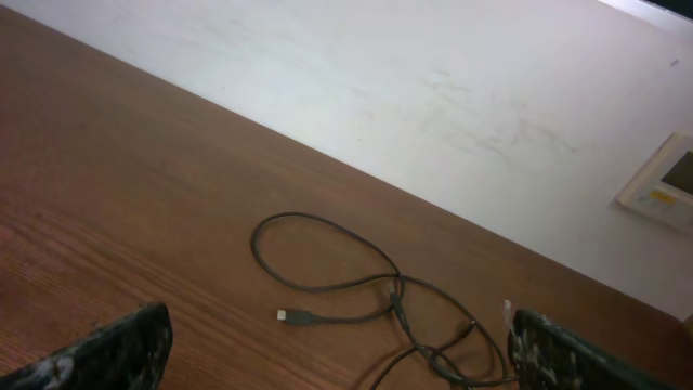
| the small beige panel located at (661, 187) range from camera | 20.6in |
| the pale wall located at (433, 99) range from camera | 22.1in |
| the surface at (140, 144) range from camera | 17.6in |
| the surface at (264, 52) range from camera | 23.4in |
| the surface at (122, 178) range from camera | 15.0in |
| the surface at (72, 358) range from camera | 2.4in |
